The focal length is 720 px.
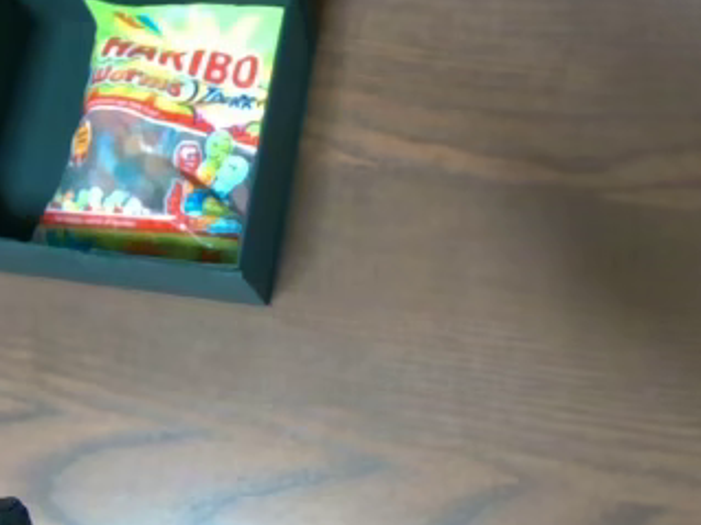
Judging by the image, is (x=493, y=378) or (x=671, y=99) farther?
(x=671, y=99)

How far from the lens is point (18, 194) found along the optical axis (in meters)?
0.464

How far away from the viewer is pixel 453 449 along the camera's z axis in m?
0.406

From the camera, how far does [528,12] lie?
1.580 ft

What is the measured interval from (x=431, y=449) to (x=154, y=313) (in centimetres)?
18.6

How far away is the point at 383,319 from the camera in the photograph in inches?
16.89

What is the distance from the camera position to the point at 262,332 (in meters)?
0.431

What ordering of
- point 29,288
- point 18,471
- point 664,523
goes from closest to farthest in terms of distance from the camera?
point 664,523 → point 18,471 → point 29,288

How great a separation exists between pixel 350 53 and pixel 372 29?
2.3 centimetres

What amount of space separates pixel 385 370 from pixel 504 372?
0.230 ft

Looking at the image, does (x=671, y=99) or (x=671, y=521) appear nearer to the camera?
(x=671, y=521)

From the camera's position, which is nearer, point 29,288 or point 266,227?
point 266,227

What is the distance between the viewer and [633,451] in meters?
0.400

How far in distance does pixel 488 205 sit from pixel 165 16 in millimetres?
235

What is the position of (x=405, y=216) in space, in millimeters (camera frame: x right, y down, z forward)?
(35, -28, 446)

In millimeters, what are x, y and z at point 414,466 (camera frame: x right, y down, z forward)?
(37, 118, 404)

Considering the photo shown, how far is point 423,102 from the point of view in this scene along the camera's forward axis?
468mm

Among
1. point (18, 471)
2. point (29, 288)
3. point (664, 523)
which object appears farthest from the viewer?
point (29, 288)

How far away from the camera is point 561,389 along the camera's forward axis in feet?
1.351

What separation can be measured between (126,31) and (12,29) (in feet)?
0.253

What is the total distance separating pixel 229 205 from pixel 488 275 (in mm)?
162

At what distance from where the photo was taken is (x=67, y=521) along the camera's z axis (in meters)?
0.407

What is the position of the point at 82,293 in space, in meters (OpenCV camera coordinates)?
(-0.165, 0.019, 0.444)
